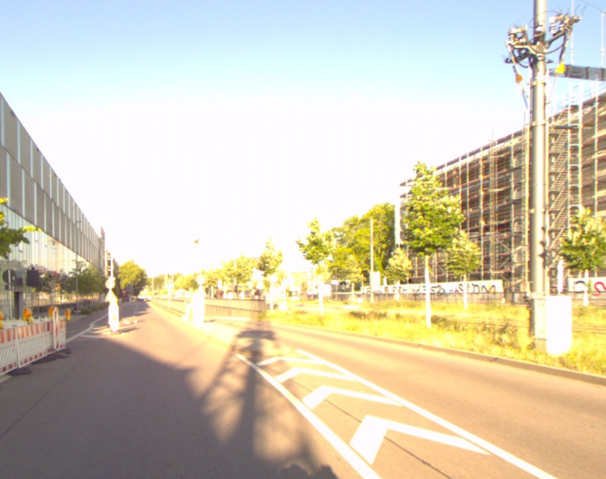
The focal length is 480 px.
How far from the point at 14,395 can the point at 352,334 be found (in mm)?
13398

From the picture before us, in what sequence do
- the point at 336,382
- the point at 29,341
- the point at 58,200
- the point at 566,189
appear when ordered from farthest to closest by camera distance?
the point at 566,189
the point at 58,200
the point at 29,341
the point at 336,382

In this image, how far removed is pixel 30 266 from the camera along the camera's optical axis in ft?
131

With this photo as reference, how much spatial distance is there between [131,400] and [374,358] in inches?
273

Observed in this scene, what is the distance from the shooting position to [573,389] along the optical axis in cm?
907

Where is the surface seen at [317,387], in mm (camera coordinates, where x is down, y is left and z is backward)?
(2591, -208, -8625)

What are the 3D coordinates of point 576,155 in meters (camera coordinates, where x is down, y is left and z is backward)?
(-8.17, -26.77, -62.41)

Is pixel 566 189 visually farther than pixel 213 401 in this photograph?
Yes

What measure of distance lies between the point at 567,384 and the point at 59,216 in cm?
5826

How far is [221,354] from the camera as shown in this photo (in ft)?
43.3

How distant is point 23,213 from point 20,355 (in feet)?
114

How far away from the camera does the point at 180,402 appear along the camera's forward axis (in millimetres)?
7038

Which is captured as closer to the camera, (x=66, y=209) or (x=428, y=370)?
(x=428, y=370)

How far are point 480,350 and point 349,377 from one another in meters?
4.40

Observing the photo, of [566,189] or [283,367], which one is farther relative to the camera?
[566,189]

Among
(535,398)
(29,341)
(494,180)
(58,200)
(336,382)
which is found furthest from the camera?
(494,180)

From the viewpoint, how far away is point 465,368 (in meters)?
11.1

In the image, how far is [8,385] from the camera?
8.12 metres

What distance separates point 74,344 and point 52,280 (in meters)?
49.1

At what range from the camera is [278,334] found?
20344 millimetres

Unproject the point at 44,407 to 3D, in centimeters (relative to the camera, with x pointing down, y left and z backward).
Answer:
(257, 395, -646)

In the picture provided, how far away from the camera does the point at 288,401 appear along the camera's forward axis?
7.46 m

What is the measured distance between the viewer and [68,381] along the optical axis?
864 cm
